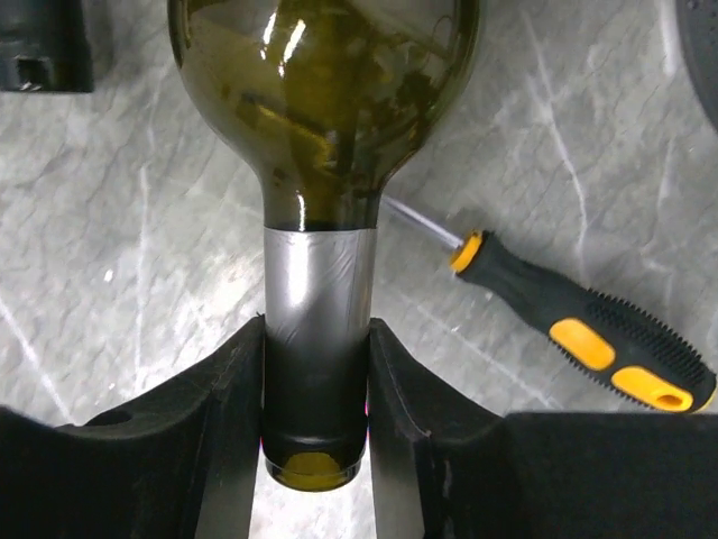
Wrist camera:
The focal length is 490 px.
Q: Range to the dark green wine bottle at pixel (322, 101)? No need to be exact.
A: 0.10 m
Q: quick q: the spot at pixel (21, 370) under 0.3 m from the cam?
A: yes
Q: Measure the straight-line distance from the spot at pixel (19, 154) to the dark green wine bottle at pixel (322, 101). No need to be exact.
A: 0.15 m
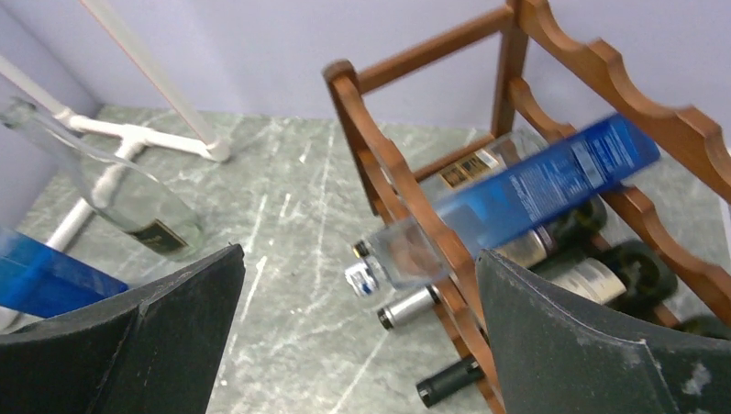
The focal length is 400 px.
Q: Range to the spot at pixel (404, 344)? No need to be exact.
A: 0.50 m
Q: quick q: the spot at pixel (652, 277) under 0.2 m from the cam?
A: no
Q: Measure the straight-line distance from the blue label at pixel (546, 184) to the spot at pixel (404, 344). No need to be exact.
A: 0.27 m
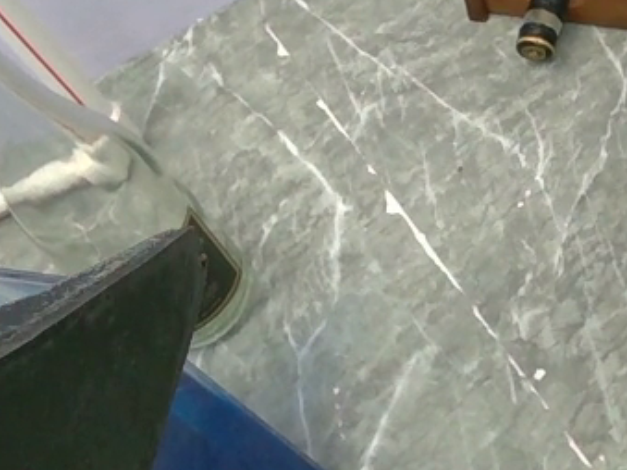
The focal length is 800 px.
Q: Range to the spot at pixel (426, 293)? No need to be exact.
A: 0.53 m
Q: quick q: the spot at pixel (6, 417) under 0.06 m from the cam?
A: no
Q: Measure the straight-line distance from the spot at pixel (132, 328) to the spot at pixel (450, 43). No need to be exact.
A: 0.55 m
